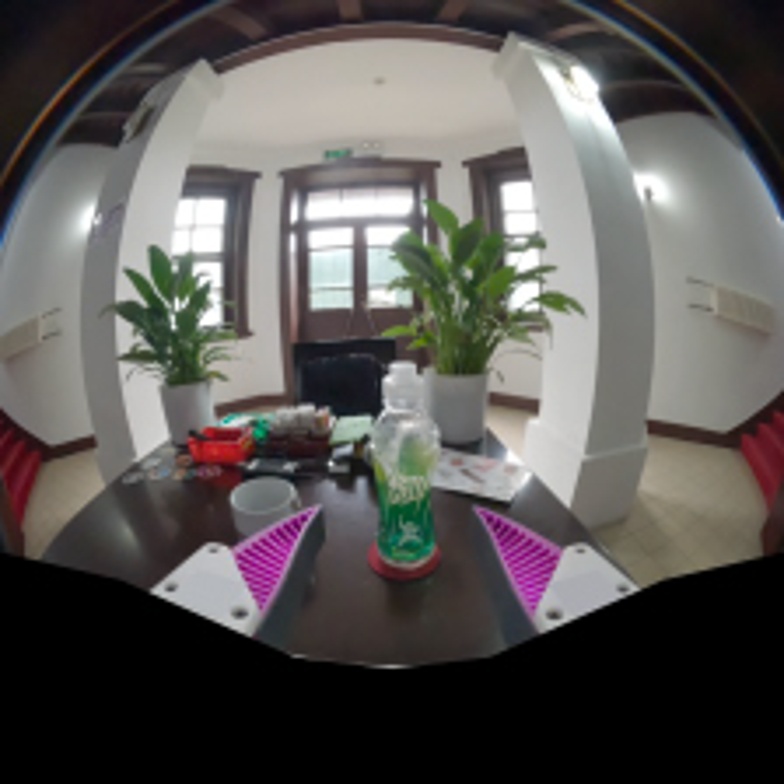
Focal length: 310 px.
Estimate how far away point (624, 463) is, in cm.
107.5
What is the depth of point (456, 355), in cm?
68.7
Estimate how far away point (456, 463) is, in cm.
58.3
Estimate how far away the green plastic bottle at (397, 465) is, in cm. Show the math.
Actual size ≈ 5.6 cm
Edge pixels: (376, 465), (435, 465)
Size in pixels = 435 − 376 = 59 px
Distance = focal length × actual size ÷ size in pixels = 310 × 5.6 ÷ 59 = 29.4 cm
